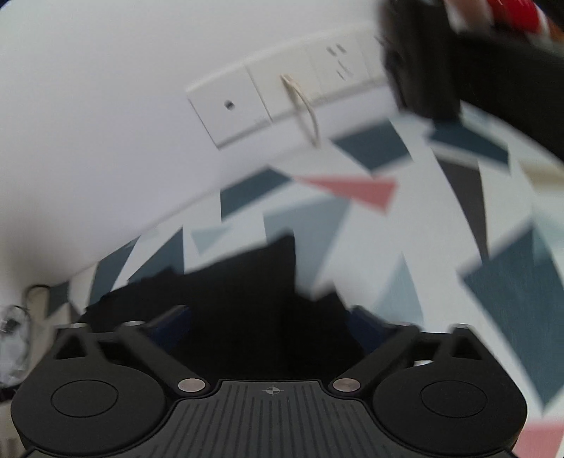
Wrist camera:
Input: Report the point-to-point distance between the surface at (85,83) and the surface at (77,272). In m, please. Roughly is fine. Tell me briefly.
Output: About 0.33 m.
Input: Report the point-to-point distance between the surface at (129,107) and the surface at (151,216). In m, please. Roughly is fine. Tell me briefly.
Output: About 0.17 m.
Input: Report the point-to-point distance between the surface at (159,76) and the surface at (318,70). In m, please. Roughly is fine. Tell me briefly.
Output: About 0.20 m.
Input: Check whether the surface at (77,272) lies at a greater depth than the surface at (142,414).
Output: Yes.
Input: Determine whether the surface at (159,76) is positioned at a distance of less than 0.2 m from the camera.
Output: No.
Input: How far is the surface at (151,216) from me, looking through this camera in m? Roughly is fine. Tell me briefly.
Output: 0.38 m.
